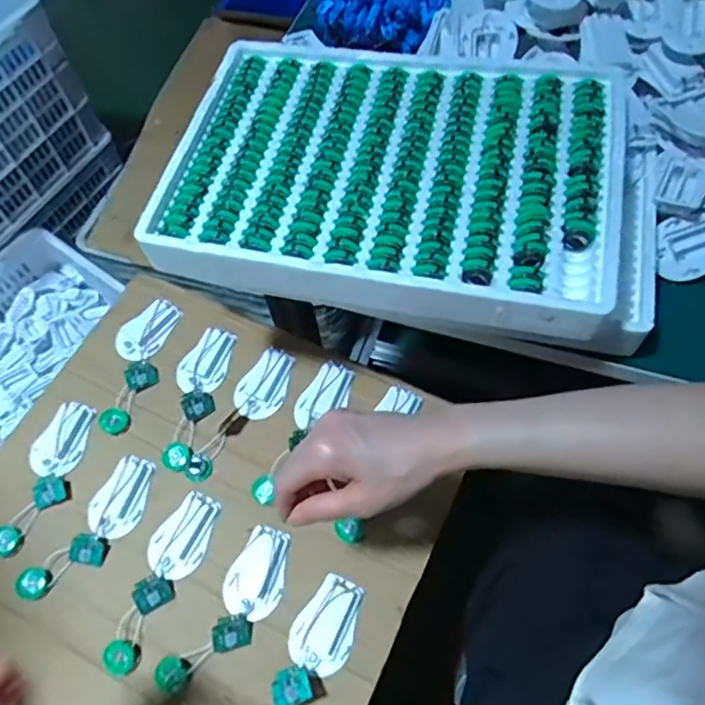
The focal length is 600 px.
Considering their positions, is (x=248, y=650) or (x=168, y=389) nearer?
(x=248, y=650)

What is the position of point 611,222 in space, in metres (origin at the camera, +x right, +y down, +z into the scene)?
(0.191, -0.096, 0.438)

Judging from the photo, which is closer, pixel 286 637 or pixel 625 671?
pixel 625 671

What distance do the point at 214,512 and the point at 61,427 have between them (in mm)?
188

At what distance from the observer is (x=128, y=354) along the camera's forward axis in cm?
65.5

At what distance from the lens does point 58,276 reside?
1151mm

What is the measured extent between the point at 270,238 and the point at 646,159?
326mm

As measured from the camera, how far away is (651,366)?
0.467m

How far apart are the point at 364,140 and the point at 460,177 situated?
0.089 metres

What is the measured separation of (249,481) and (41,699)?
9.82 inches

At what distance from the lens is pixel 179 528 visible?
1.836 feet

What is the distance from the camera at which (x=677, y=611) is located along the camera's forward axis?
290mm

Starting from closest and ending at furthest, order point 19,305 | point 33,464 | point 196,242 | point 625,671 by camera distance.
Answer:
point 625,671
point 196,242
point 33,464
point 19,305

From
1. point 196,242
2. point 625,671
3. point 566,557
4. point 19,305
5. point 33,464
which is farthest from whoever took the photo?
point 19,305

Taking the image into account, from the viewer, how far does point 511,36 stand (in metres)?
0.544

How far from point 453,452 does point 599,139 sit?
0.896 ft

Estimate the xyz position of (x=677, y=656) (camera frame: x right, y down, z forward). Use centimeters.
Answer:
(14.1, 13.2, 25.8)

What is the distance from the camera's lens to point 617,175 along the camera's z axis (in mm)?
450

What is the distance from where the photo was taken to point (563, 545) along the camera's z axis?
513 millimetres

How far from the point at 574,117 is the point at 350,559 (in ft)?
1.394

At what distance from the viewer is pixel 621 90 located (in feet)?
1.615

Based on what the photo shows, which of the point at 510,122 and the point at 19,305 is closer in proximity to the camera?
the point at 510,122

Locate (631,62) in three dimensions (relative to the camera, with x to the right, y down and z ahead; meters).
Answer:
(0.241, -0.250, 0.514)
